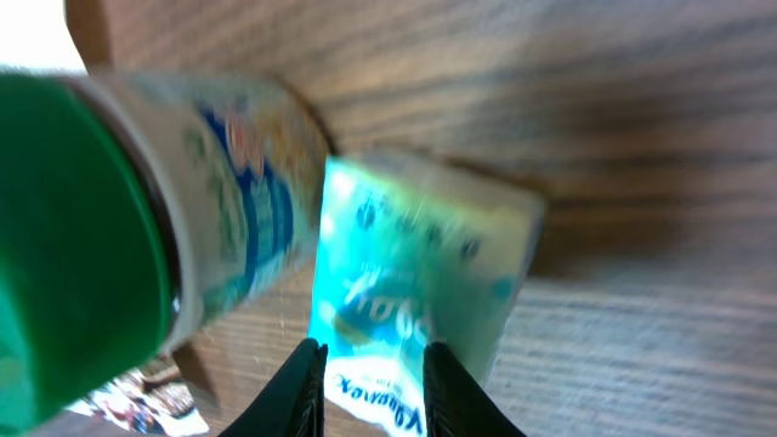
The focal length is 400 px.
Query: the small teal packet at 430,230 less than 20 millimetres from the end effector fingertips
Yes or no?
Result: No
